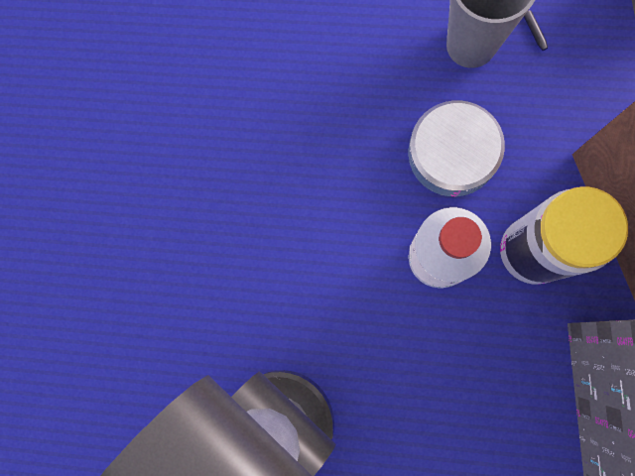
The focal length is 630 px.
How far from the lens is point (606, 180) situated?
1.804ft

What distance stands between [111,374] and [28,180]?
0.696 feet

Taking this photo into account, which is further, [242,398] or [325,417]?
[325,417]

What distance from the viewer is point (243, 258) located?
609 millimetres

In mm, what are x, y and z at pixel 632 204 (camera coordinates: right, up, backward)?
(258, 27, -520)

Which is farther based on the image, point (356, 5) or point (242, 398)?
point (356, 5)

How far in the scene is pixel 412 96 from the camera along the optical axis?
62.1 cm

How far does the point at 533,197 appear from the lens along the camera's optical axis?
59.8 cm

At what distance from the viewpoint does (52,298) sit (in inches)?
24.29

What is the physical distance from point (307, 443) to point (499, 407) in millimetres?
211

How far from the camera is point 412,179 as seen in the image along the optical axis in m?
0.609

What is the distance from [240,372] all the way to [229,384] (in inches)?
0.59

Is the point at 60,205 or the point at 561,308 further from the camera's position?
the point at 60,205

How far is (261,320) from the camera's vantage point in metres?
0.600

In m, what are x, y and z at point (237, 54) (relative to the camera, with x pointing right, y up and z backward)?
(-0.081, 0.186, -0.640)

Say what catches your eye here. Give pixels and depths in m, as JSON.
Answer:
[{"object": "jar", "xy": [565, 236], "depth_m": 0.449}, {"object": "bottle", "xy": [449, 248], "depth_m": 0.466}, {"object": "can", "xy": [455, 148], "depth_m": 0.574}, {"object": "plug", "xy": [536, 30], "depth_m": 0.612}]

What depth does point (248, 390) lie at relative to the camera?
45.8 cm

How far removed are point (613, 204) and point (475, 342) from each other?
19.0 centimetres
